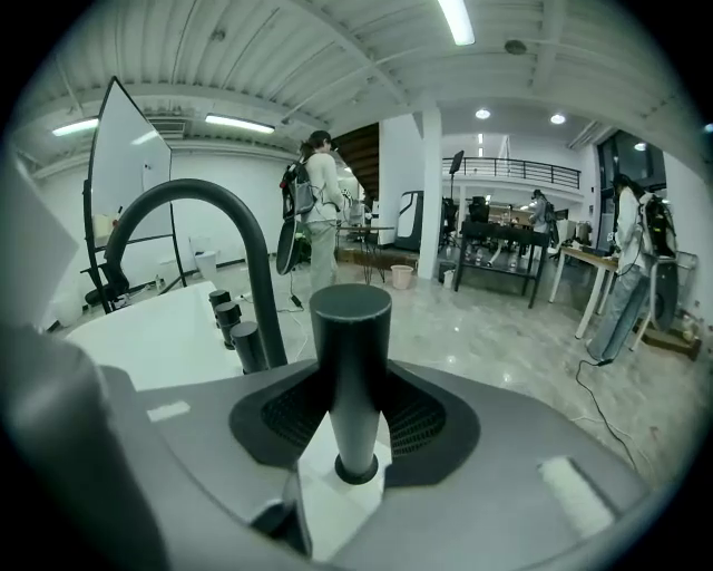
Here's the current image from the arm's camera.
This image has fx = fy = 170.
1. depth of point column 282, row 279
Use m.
It's about 2.44 m away.
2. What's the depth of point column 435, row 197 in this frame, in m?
Roughly 2.04 m.
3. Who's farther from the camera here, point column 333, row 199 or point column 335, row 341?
That would be point column 333, row 199.
